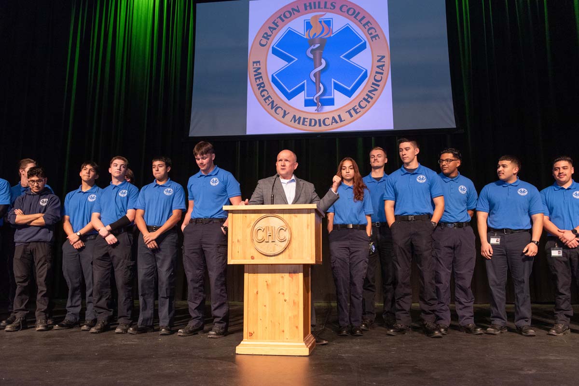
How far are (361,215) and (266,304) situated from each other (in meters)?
1.18

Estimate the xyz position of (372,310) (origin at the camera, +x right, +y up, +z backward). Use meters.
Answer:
(0.76, -1.06, -4.28)

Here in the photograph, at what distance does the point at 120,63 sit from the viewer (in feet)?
22.0

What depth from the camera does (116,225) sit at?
161 inches

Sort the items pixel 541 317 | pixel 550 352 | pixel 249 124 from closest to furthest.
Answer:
pixel 550 352 → pixel 541 317 → pixel 249 124

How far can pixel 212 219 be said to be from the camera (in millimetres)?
3924

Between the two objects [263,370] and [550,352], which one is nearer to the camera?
[263,370]

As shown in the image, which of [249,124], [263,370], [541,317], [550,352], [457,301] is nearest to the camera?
[263,370]

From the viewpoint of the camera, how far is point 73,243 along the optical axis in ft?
13.8

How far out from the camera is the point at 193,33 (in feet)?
21.2

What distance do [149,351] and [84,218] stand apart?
1742mm

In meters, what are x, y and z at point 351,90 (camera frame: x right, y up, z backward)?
(0.74, 1.23, -5.66)

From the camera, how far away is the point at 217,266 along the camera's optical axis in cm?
386

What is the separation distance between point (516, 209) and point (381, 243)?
1.22 m

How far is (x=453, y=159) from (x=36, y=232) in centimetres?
379

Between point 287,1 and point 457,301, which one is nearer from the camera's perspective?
point 457,301

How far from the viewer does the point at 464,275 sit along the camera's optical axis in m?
3.96

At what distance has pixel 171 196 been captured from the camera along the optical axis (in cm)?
413

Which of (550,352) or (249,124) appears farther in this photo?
(249,124)

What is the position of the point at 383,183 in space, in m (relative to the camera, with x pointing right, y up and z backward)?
(0.94, 0.09, -4.70)

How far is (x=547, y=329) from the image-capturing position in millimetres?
4039

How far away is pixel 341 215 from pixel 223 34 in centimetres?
344

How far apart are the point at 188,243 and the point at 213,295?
48 centimetres
